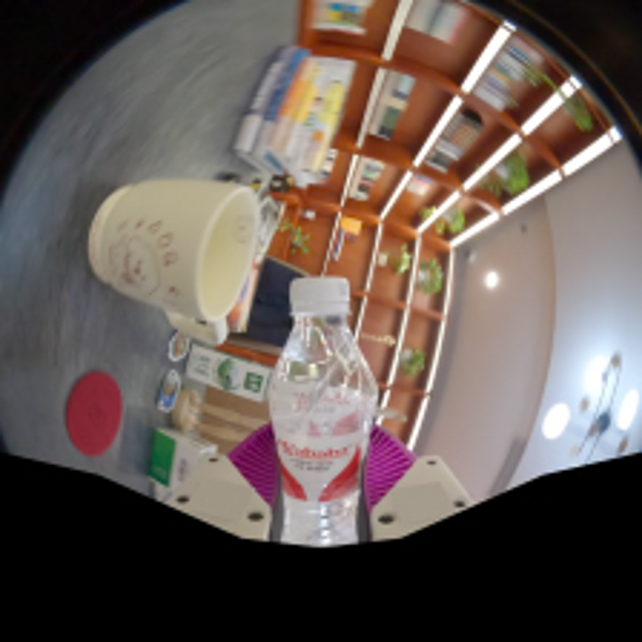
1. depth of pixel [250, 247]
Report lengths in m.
About 0.18 meters from the camera.
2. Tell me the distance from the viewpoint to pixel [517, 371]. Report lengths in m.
Estimated at 1.38 meters.
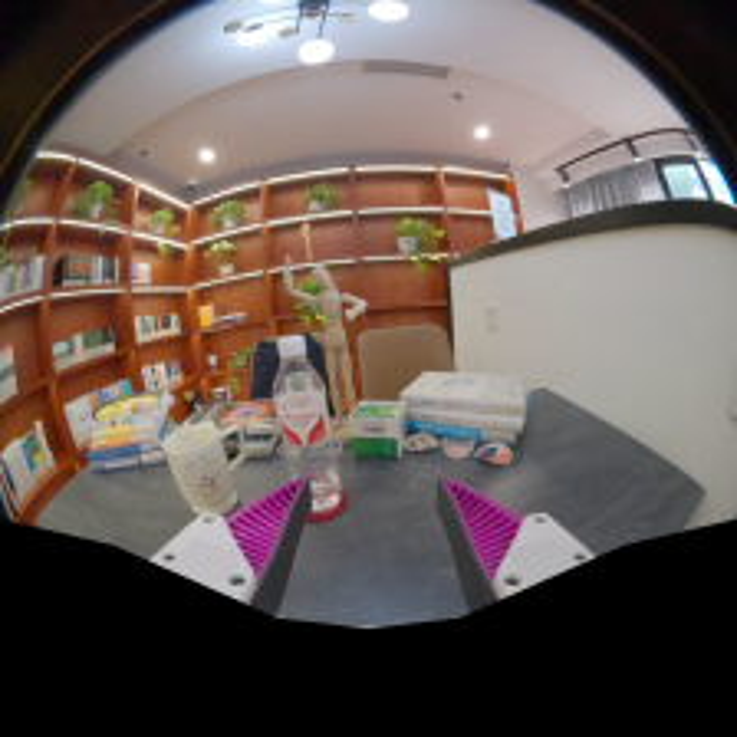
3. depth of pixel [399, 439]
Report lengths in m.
About 0.47 meters from the camera.
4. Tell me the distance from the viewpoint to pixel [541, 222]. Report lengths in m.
Estimated at 2.13 meters.
